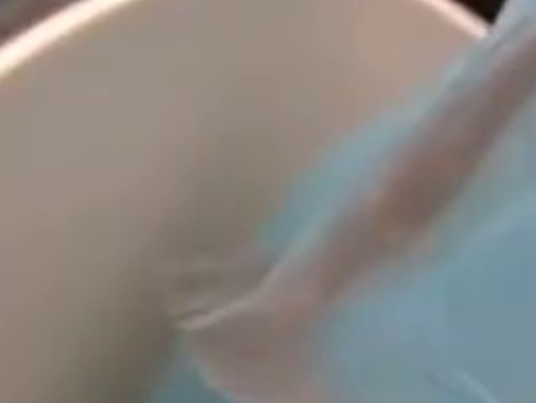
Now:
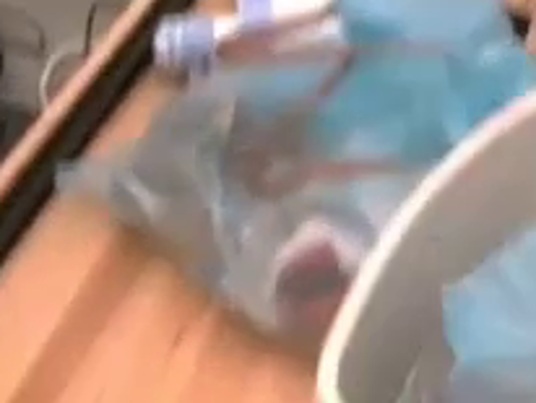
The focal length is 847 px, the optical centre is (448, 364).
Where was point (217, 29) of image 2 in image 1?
out of view
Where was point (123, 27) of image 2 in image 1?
out of view
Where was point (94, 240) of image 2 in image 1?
out of view
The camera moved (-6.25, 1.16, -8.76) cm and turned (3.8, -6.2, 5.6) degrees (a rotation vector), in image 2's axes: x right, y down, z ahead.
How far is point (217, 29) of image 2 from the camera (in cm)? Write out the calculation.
In image 1: out of view, so can't triangulate
Estimated depth: about 63.5 cm
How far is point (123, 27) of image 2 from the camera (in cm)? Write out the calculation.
In image 1: out of view, so can't triangulate
Estimated depth: about 68.6 cm
